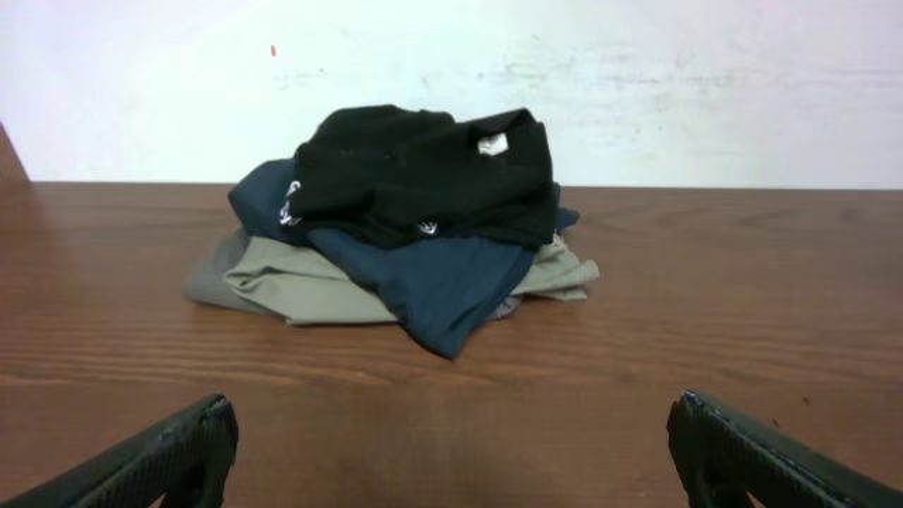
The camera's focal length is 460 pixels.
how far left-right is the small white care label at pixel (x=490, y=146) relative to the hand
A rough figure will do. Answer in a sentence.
It's 0.03 metres right.

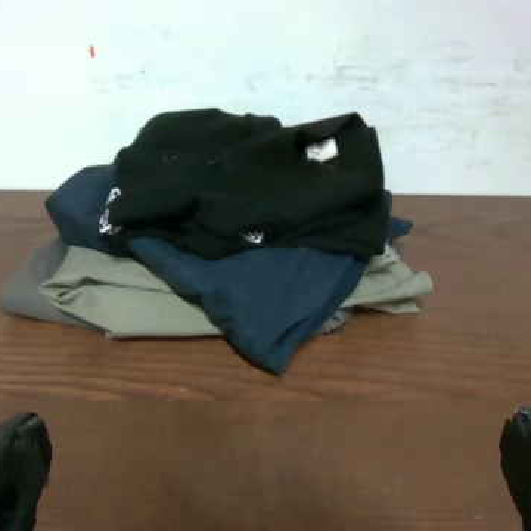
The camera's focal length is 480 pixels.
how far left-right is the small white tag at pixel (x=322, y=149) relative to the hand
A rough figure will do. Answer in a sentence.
It's 0.04 metres right.

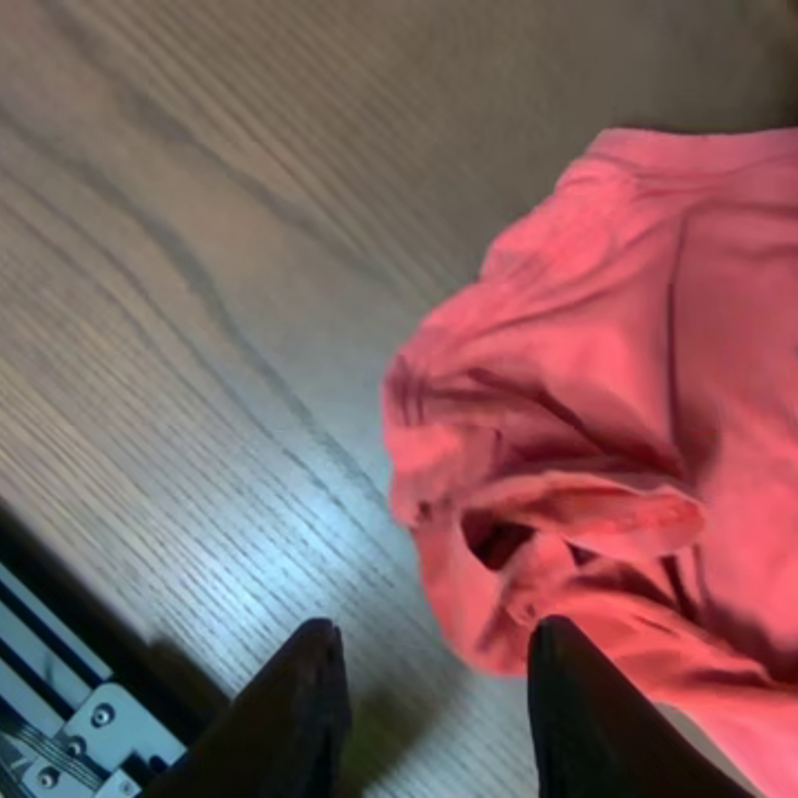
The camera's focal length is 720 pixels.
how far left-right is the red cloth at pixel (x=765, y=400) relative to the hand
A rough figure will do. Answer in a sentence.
It's 0.14 metres right.

